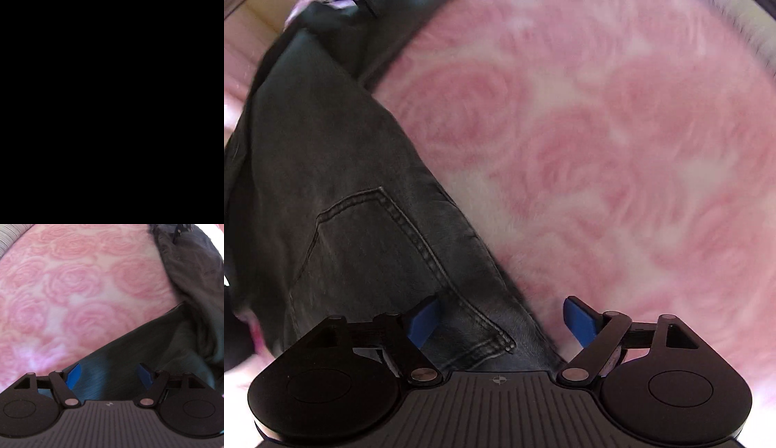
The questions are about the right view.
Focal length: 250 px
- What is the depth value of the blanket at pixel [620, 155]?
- about 14.4 centimeters
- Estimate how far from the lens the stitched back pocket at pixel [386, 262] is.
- about 13.3 centimeters
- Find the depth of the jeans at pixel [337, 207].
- about 13.6 centimeters
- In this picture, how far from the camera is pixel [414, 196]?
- about 16.0 centimeters
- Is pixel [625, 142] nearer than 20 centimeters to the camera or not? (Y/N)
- Y
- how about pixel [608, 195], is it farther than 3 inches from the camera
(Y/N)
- Y
